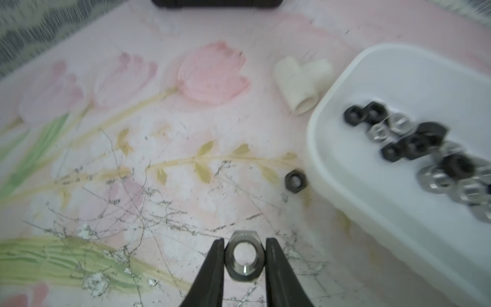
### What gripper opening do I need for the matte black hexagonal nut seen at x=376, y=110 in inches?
0.9 in

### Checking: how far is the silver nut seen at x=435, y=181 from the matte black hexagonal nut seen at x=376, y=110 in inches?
3.7 in

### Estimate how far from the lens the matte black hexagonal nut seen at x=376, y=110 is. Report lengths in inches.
8.4 in

